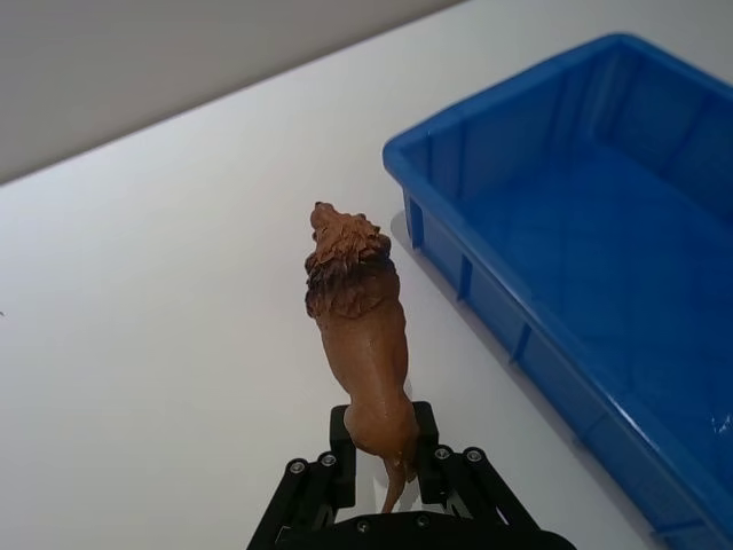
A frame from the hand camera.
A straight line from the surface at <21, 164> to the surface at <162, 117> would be 11.5 cm long.
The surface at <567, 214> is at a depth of 28.2 cm.
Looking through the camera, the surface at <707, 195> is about 26.5 cm away.
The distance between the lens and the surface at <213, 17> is 35.5 cm.
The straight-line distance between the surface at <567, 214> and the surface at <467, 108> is 9.5 cm.
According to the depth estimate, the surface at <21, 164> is 35.9 cm from the camera.
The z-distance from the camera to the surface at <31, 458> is 23.1 cm.
